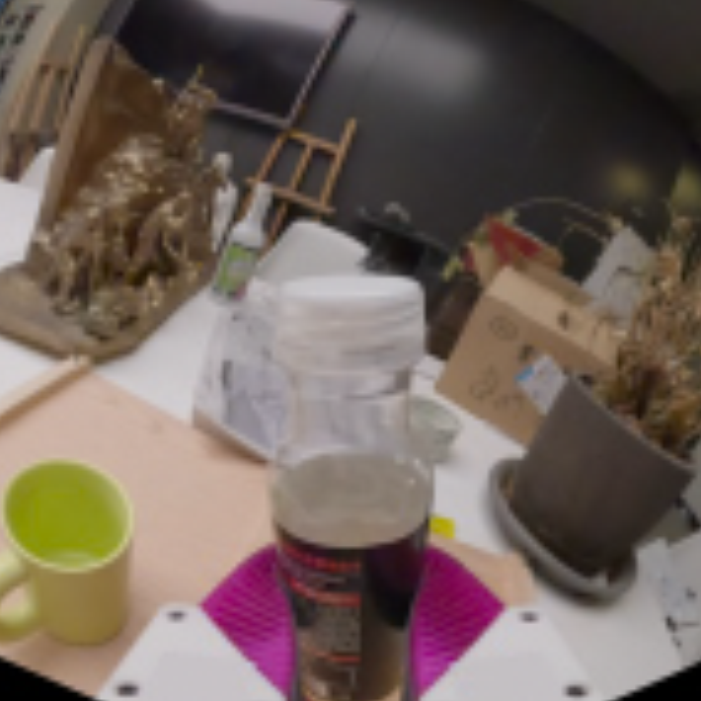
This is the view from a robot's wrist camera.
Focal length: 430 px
Give a pixel on the green mug, and its distance along the optical axis in cm.
Answer:
column 56, row 555, 20.9 cm
